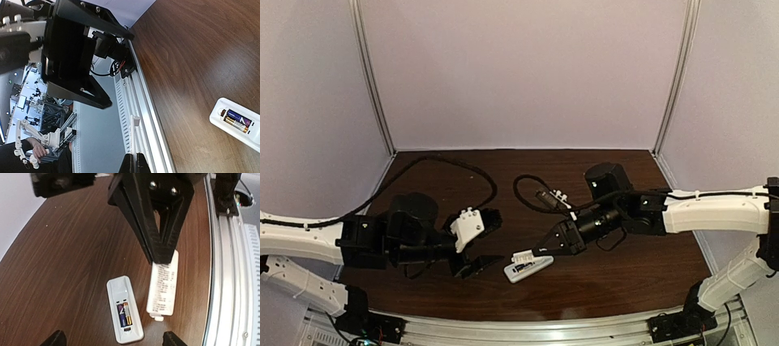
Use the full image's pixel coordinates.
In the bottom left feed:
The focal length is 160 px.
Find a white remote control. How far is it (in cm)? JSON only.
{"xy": [123, 299], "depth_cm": 29.1}
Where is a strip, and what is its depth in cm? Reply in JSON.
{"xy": [164, 290], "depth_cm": 11.8}
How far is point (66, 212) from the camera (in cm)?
57.1
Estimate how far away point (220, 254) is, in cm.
29.7
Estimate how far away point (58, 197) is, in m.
0.680
